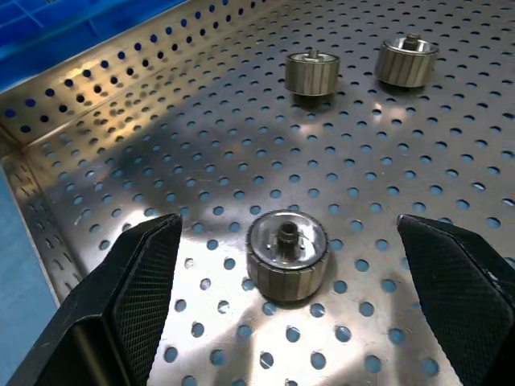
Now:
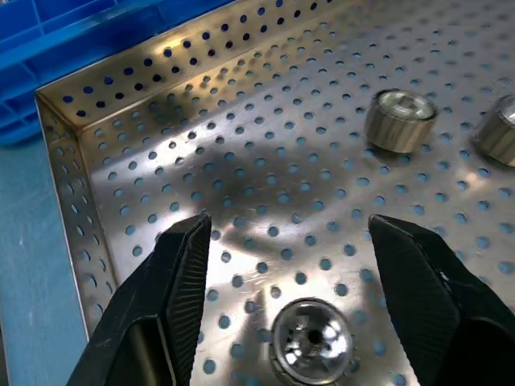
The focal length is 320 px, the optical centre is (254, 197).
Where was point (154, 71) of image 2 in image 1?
[93, 82]
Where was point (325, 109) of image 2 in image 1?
[252, 85]
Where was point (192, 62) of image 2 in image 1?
[129, 72]
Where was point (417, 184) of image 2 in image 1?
[340, 119]
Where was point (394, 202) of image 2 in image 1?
[324, 134]
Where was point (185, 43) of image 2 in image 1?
[120, 55]
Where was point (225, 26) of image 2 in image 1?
[154, 39]
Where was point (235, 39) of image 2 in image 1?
[165, 49]
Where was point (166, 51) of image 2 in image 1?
[103, 63]
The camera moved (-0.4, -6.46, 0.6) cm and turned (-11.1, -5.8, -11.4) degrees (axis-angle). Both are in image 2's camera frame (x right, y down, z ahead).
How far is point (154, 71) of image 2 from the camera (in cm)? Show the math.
Match in image 1: (93, 82)
Lens distortion: small
With the camera's turn undone = (93, 82) rotated by (11.1, 5.8, 11.4) degrees = (151, -16)
Shift in y = -16 - 71 = -87 px
Pixels from centre = -16 - 197 = -213 px
Depth = (focal length * move down - pixels from centre * move ahead) / shift = (320 * (-6.46) - (-213) * 0.6) / (-87) = (-2067.2 - (-127.8)) / (-87) = -1939.4 / (-87) = 22.3 cm
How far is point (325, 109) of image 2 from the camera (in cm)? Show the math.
Match in image 1: (252, 85)
Lens distortion: small
With the camera's turn undone = (252, 85) rotated by (11.1, 5.8, 11.4) degrees = (317, 14)
Shift in y = 14 - 109 = -95 px
Pixels from centre = 14 - 197 = -183 px
Depth = (focal length * move down - pixels from centre * move ahead) / shift = (320 * (-6.46) - (-183) * 0.6) / (-95) = (-2067.2 - (-109.8)) / (-95) = -1957.4 / (-95) = 20.6 cm
